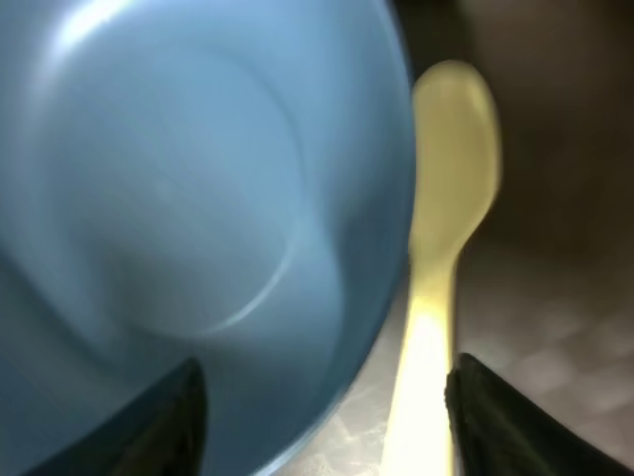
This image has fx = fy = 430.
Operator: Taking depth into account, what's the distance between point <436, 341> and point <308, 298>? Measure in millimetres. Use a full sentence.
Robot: Measured in 3D, the distance from point <436, 341> to point <308, 298> is 47 millimetres.
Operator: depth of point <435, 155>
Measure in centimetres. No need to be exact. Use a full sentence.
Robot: Point <435, 155> appears at a camera distance of 13 centimetres.
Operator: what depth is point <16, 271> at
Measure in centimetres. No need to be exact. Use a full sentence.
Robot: The z-distance from the camera to point <16, 271> is 18 centimetres.
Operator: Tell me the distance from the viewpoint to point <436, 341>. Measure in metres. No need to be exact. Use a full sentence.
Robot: Point <436, 341> lies at roughly 0.13 metres from the camera.
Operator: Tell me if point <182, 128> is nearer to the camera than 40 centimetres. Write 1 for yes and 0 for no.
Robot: 1
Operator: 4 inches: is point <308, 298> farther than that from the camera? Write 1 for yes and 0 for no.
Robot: 1
